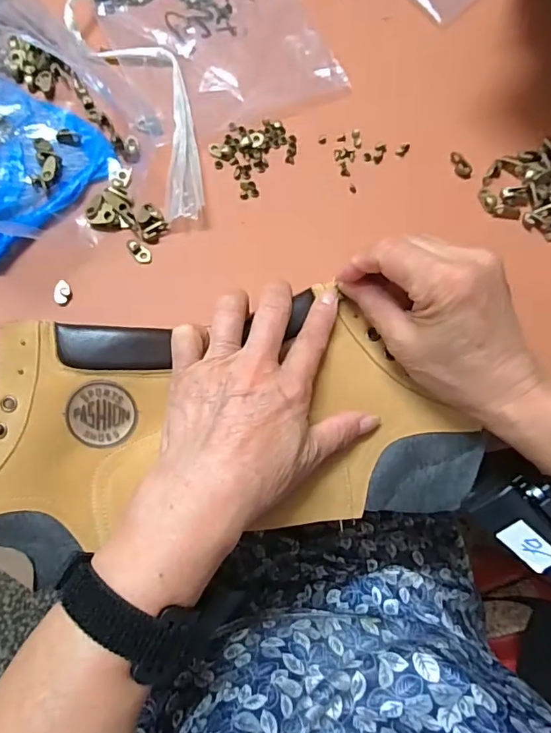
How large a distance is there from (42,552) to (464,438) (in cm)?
26.3

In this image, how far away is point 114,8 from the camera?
1.226 feet

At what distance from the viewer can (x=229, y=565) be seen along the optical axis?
47.8cm

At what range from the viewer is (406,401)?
312 mm

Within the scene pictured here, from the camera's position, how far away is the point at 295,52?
14.98 inches

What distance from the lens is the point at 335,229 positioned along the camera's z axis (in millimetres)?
346

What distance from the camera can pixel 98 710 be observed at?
18.6 centimetres

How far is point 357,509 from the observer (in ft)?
0.998

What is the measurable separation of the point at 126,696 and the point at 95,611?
0.038 meters

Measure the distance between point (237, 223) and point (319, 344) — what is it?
10.7 centimetres

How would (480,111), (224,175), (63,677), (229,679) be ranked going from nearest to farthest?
(63,677) → (229,679) → (224,175) → (480,111)

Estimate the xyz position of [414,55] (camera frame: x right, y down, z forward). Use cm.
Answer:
(9.6, -21.8, 39.1)

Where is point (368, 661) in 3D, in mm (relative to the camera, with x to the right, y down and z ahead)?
(48, 155, 249)

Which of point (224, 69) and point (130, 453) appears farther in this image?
point (224, 69)

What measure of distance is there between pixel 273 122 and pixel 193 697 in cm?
37.5

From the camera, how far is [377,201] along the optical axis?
35.6 centimetres

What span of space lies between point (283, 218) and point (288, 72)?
110 millimetres

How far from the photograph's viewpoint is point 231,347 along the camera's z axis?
0.265 metres

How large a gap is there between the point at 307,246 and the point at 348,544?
258 mm

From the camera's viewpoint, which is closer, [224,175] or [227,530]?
[227,530]

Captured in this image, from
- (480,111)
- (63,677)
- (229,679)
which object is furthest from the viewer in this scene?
(480,111)

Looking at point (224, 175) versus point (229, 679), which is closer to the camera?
point (229, 679)

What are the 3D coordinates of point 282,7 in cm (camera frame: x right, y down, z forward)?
(0.3, -25.5, 39.3)
